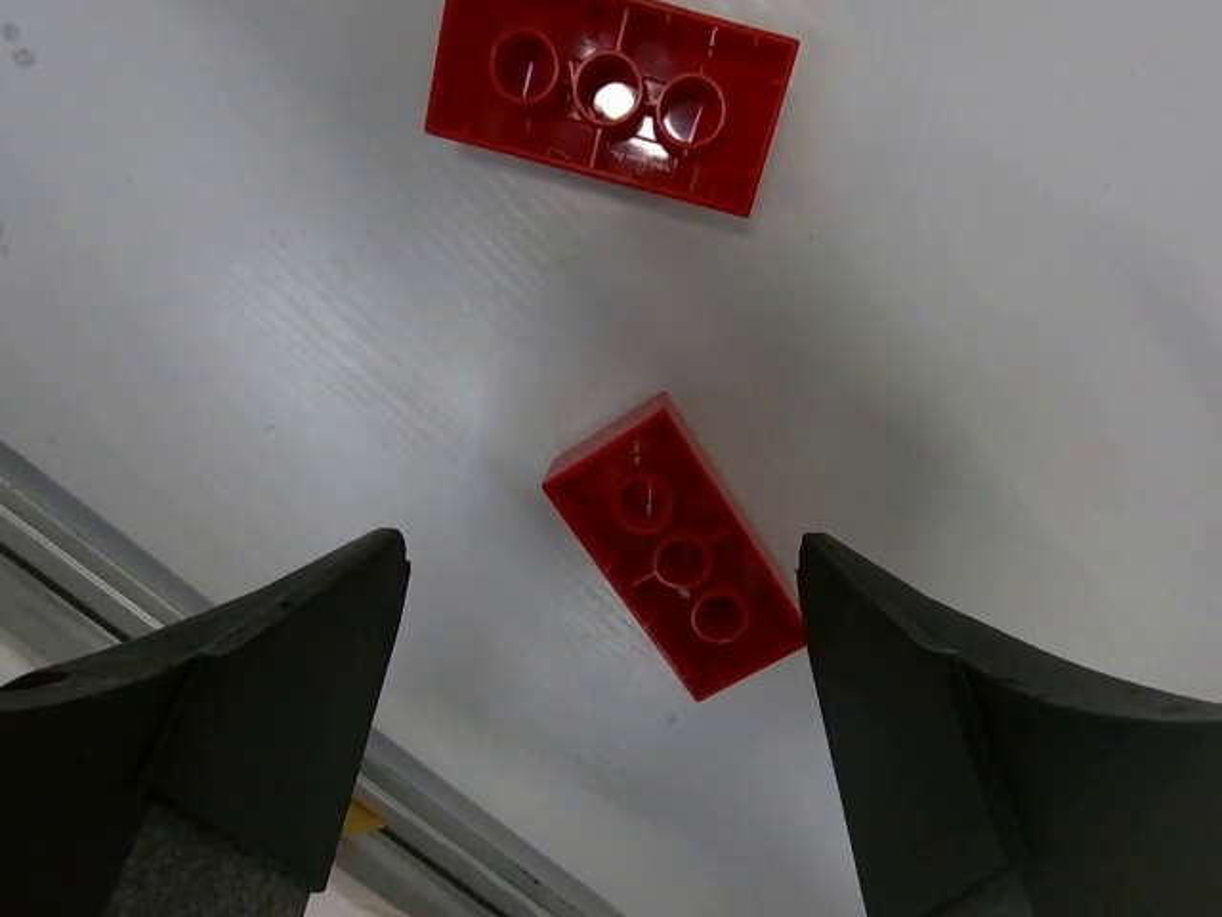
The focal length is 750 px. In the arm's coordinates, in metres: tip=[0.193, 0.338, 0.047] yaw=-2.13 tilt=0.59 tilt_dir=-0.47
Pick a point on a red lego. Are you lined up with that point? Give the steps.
Red lego: pixel (642, 94)
Going straight down, the gripper lands at: (606, 521)
Error right in the picture ≈ 0.009 m
Error up in the picture ≈ 0.084 m
Picture right, in the arm's axes = (cos(yaw), sin(yaw)) = (cos(-2.13), sin(-2.13)) = (-0.531, -0.848)
Picture up, in the arm's axes = (-sin(yaw), cos(yaw)) = (0.848, -0.531)
Move = error right · picture right + error up · picture up = 0.009 · (-0.531, -0.848) + 0.084 · (0.848, -0.531) = (0.066, -0.052) m
Target = tip + move = (0.193, 0.338) + (0.066, -0.052) = (0.259, 0.286) m
Distance to move = √(0.066² + (-0.052)²) = 0.084 m
Lined up (within 0.02 m)? 0.084 ≥ 0.02, so no
